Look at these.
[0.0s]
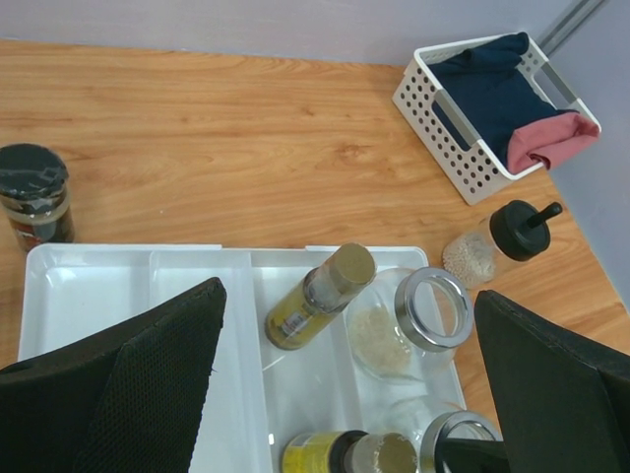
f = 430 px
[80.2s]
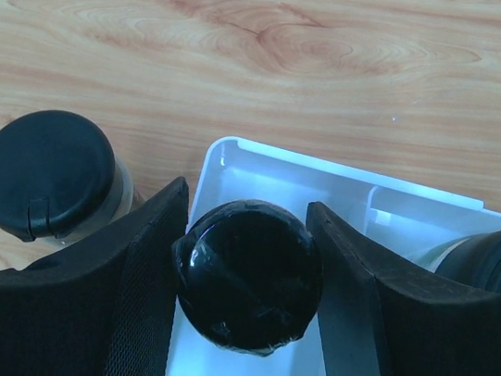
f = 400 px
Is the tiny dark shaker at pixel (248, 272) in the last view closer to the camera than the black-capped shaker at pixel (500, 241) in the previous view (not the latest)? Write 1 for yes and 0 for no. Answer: 1
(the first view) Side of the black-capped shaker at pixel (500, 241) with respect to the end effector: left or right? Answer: right
